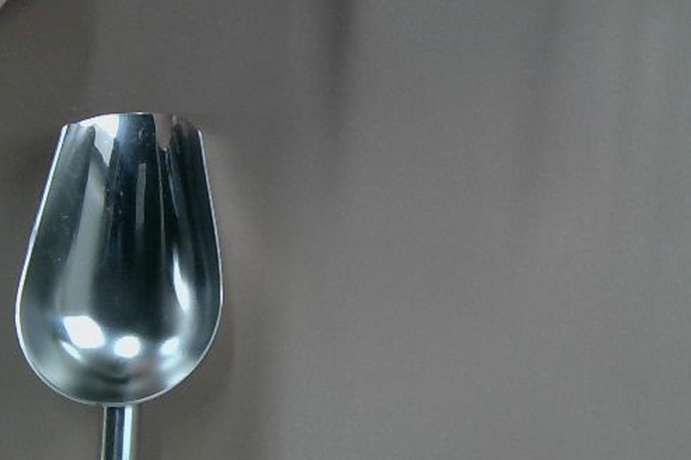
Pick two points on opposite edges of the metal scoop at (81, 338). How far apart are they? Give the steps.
Real size ≈ 8.7 cm
Endpoints: (16, 320), (193, 371)
Size in pixels = √((193 - 16)² + (371 - 320)²) = 184 px
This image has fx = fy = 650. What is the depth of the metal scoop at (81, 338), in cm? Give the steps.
Depth = focal length · real size / size in pixels = 650 · 8.7 / 184 = 30.7 cm
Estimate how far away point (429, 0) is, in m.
0.35
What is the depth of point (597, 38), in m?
0.35
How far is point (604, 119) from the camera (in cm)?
35.1
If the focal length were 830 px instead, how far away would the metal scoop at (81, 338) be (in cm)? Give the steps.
Depth = focal length · real size / size in pixels = 830 · 8.7 / 184 = 39.2 cm
